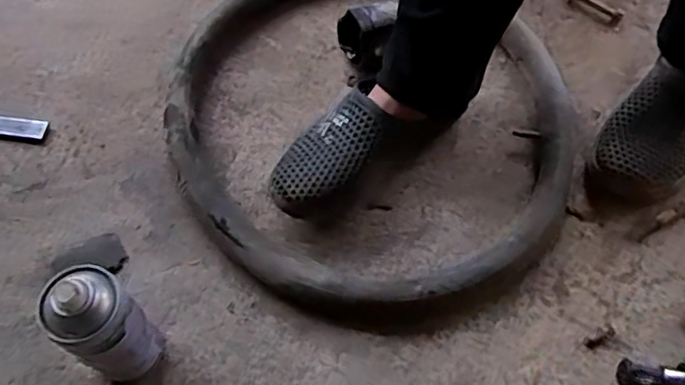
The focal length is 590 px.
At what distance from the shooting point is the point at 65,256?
63.2cm

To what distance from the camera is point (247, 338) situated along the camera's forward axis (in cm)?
60.9

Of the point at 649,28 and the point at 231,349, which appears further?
the point at 649,28

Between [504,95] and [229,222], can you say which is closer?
[229,222]

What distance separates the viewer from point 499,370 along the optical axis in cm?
59.4

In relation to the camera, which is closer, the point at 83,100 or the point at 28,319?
the point at 28,319

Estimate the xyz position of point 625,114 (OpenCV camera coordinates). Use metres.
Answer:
(0.320, -0.089, 0.667)

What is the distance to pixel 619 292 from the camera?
0.625m

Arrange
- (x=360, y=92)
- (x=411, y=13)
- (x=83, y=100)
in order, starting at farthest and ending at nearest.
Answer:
(x=83, y=100) > (x=360, y=92) > (x=411, y=13)

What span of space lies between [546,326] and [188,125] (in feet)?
1.475

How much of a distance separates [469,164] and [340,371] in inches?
10.96

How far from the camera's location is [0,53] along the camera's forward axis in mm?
752

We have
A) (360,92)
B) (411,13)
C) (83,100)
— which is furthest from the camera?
(83,100)

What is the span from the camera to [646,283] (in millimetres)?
628

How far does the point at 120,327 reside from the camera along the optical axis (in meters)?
0.477

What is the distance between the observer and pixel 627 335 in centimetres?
60.4

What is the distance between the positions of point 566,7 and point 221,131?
1.601ft

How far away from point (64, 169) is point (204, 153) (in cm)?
16.3

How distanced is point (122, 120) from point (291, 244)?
0.852ft

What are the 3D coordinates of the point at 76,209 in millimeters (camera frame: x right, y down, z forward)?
(-299, 19, 658)

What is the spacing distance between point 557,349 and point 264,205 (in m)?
0.345

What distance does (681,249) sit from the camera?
2.113 feet

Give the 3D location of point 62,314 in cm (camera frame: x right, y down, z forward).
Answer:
(-21.4, 9.3, 44.7)
